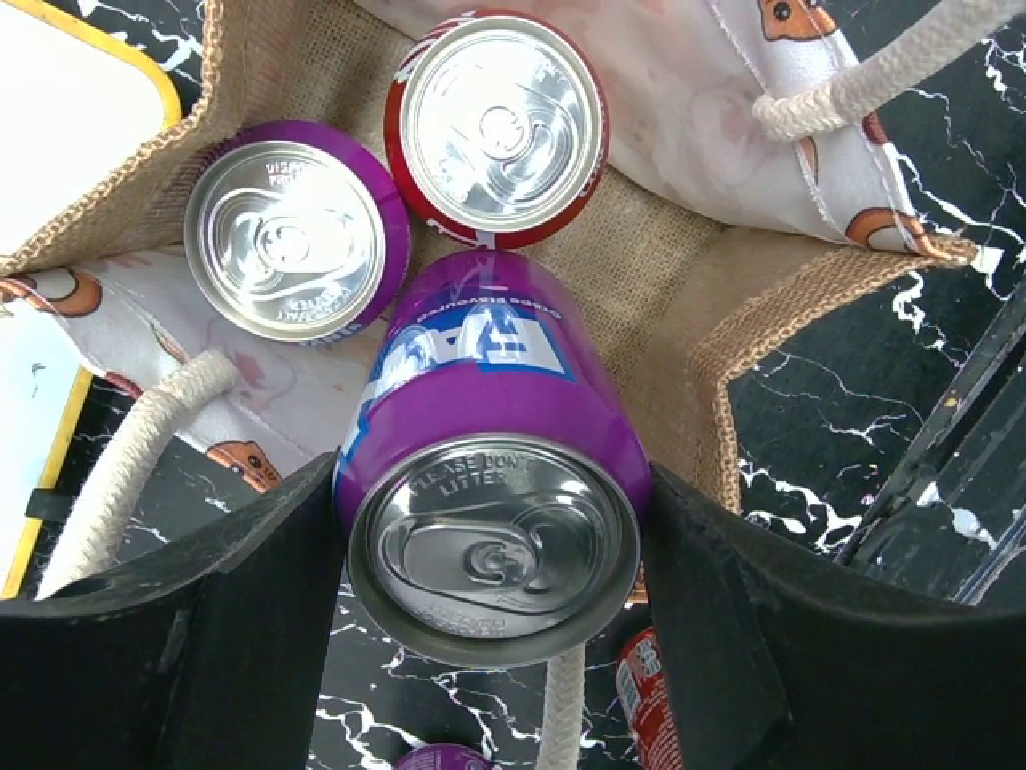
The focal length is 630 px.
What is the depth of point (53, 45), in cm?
20.8
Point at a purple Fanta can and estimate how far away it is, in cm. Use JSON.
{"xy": [492, 480], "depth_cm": 10.7}
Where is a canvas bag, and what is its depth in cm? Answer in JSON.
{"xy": [650, 263], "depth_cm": 29.2}
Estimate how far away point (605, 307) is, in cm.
29.4
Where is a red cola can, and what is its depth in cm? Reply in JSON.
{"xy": [638, 666], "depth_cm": 32.8}
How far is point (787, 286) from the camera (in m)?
0.173
